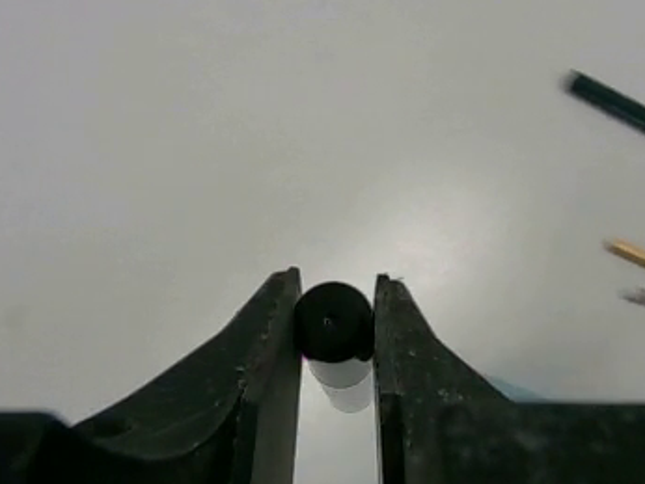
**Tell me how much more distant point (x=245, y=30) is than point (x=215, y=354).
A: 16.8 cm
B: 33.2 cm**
B

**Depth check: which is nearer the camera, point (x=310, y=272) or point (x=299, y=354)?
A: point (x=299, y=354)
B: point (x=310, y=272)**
A

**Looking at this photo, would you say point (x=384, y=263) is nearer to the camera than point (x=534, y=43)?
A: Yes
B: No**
A

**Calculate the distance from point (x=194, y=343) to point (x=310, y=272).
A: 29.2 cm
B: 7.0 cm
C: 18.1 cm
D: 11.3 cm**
B

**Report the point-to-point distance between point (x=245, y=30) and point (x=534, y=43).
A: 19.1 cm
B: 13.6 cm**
A

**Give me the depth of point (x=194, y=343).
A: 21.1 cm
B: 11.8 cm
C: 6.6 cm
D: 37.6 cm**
D

